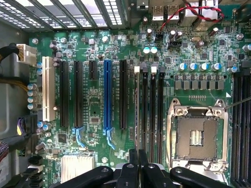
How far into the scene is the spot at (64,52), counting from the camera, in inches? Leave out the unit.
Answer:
8.4
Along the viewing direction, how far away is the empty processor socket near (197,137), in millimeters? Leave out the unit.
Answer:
200
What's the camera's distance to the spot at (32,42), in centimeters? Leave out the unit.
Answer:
21.7
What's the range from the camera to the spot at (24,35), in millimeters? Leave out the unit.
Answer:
216
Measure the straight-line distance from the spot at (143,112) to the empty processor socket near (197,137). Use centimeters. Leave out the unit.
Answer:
7.7
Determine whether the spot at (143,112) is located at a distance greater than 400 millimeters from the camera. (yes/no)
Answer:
No
